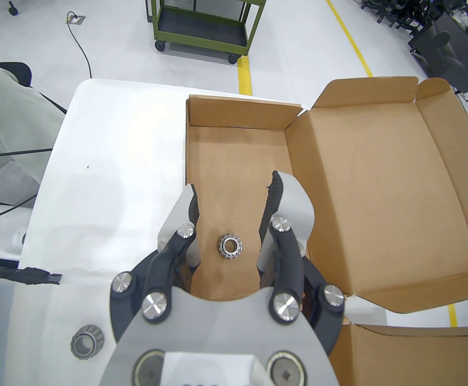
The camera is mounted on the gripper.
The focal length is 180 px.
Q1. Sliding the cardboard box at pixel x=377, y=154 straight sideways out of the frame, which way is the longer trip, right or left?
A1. Left.

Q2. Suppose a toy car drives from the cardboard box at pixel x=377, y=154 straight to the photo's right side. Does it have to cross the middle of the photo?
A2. No.

